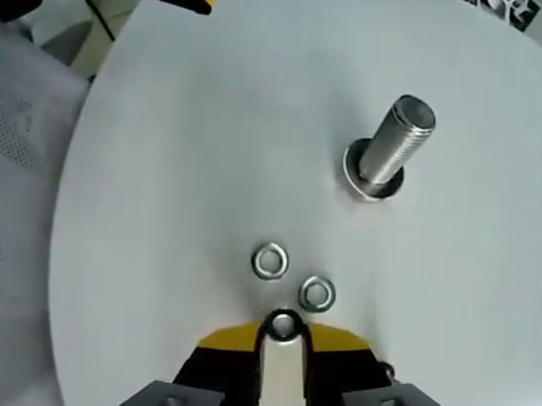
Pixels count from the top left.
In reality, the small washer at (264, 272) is 0.7 in wide.
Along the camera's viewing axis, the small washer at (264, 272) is 5.1 in out.
